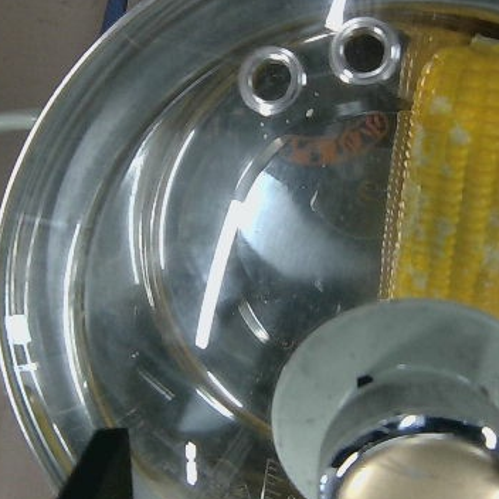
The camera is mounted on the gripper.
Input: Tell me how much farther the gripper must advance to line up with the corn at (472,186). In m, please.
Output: 0.064 meters
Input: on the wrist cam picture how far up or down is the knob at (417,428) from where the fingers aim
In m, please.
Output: up: 0.012 meters
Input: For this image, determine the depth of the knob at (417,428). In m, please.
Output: 0.138 meters
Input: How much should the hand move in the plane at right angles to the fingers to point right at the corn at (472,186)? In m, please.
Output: right: 0.052 meters / up: 0.056 meters
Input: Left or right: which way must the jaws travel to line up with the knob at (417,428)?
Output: right
